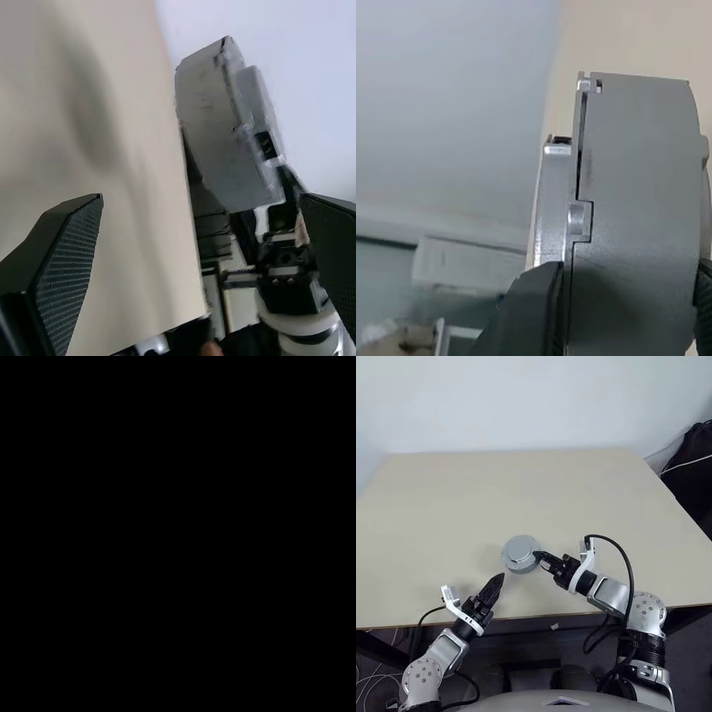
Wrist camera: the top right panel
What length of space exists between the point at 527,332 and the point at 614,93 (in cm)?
6.0

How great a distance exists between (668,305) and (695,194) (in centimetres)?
2.2

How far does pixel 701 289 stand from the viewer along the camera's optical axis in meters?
0.09

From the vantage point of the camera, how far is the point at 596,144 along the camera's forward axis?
0.10 metres

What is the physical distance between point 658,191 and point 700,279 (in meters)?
0.02

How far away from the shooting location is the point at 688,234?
88mm

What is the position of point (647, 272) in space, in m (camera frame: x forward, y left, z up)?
(0.088, -0.021, -0.018)

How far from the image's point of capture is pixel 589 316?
0.298ft

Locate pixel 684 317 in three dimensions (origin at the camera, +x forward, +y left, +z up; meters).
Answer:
(0.089, -0.029, -0.027)

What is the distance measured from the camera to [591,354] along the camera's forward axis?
9.3cm

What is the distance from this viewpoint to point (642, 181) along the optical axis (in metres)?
0.09

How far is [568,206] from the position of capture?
0.304 feet

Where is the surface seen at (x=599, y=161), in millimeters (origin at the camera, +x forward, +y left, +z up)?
(97, -13, 3)

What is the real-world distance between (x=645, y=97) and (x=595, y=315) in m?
0.05

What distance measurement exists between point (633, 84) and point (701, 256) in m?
0.04

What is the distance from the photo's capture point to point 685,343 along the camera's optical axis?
0.09m

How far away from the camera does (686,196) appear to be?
0.09m
